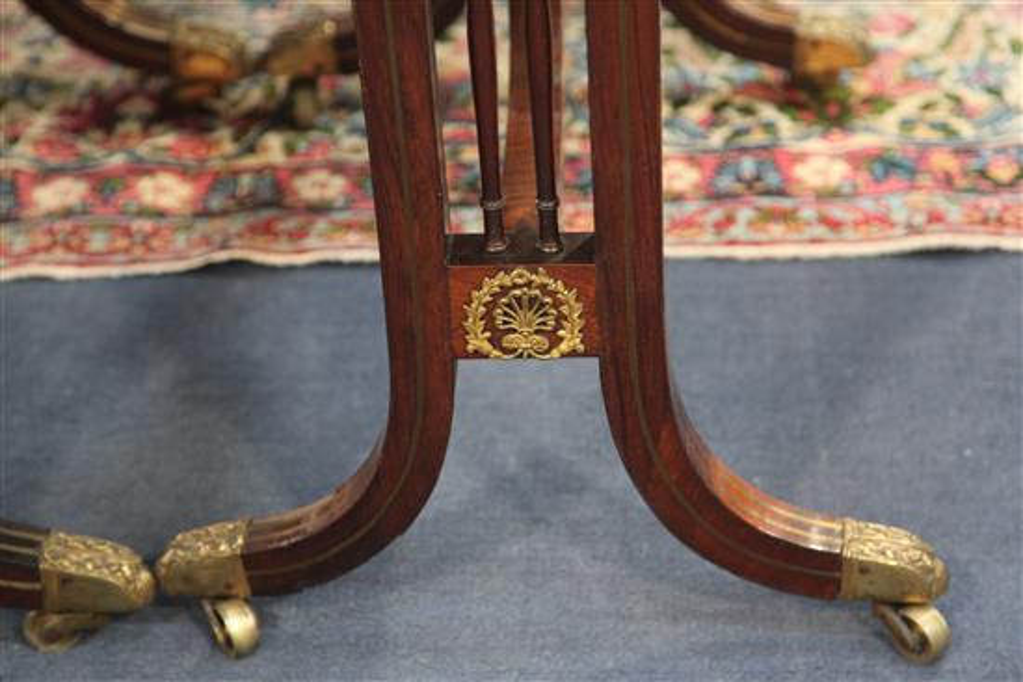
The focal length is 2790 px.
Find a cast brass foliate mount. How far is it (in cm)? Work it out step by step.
Position in the image: (897, 586)
Edges: (854, 519), (940, 655)
Apparent span = sqrt((940 - 854)^2 + (655 - 519)^2) = 161 px
True span ≈ 6.0 cm
Depth = focal length * true span / apparent span = 2790 * 6.0 / 161 = 104.0 cm
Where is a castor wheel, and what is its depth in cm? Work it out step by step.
Position in the image: (58, 629)
Edges: (23, 634), (108, 621)
Apparent span = sqrt((108 - 23)^2 + (634 - 621)^2) = 86 px
True span ≈ 3.3 cm
Depth = focal length * true span / apparent span = 2790 * 3.3 / 86 = 107.1 cm
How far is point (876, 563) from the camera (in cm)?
102.9
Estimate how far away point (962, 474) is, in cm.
113.3
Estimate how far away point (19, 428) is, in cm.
119.9
